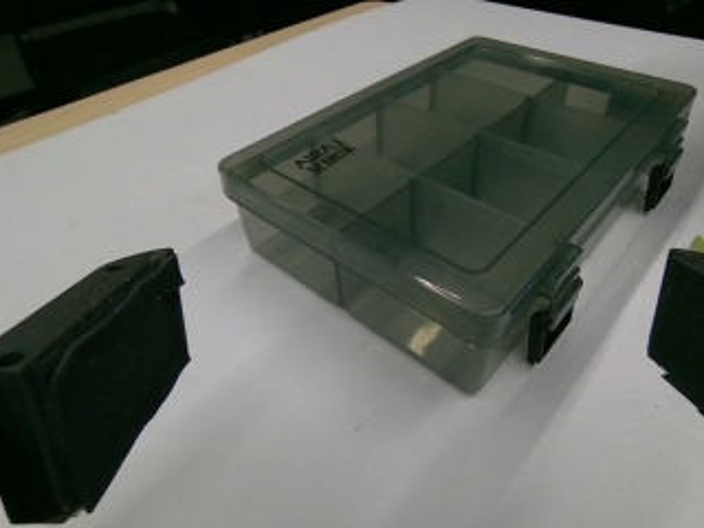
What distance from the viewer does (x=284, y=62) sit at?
0.401 m

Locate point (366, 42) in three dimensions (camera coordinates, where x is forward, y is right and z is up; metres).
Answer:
(0.427, 0.013, 0.199)

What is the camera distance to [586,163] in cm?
18.6

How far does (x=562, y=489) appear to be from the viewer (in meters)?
0.139

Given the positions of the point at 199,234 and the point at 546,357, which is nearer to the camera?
the point at 546,357

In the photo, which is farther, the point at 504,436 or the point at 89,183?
the point at 89,183

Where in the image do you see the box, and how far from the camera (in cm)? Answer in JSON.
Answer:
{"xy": [458, 207], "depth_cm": 18.4}

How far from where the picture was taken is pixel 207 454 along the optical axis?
15.7 centimetres

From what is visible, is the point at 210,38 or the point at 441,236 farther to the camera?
the point at 210,38

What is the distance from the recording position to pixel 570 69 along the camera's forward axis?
26.0 centimetres

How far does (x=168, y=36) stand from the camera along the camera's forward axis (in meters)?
1.142

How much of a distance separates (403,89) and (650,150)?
0.129 meters

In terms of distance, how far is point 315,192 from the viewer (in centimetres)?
18.3

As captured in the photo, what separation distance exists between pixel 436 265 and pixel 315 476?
0.248 feet

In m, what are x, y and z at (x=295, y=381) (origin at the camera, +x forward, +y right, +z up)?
(0.175, -0.020, -0.043)

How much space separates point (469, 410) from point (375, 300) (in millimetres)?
50

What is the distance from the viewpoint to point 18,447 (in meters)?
0.060

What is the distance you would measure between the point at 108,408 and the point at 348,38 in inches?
17.06
